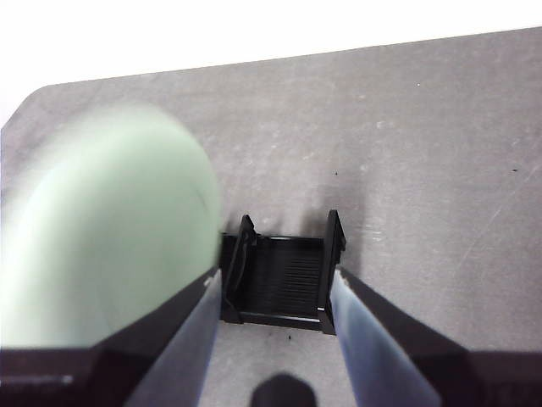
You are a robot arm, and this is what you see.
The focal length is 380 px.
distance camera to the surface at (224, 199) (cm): 59
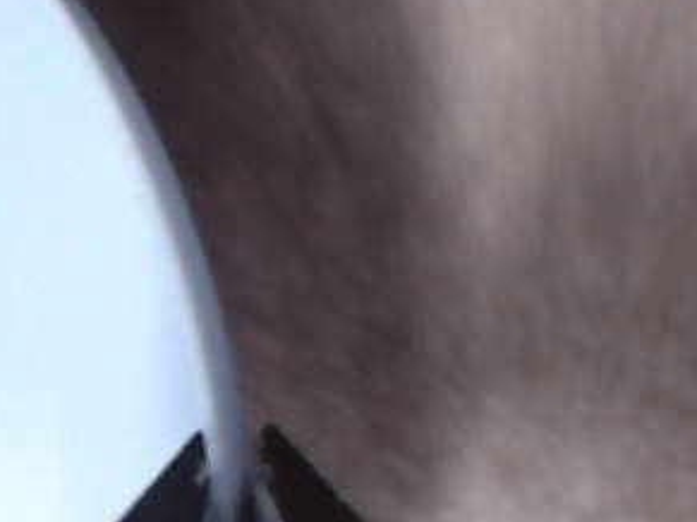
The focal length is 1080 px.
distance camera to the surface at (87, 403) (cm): 15
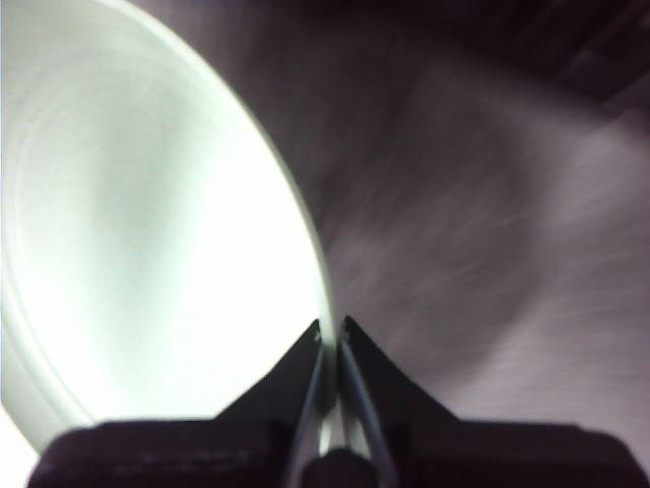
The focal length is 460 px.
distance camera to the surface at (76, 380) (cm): 21
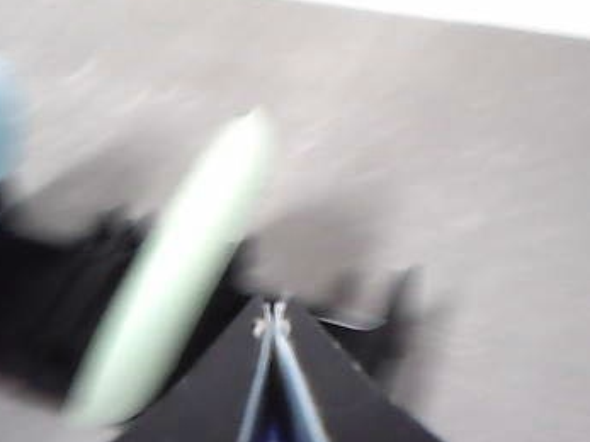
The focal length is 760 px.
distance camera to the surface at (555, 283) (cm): 55
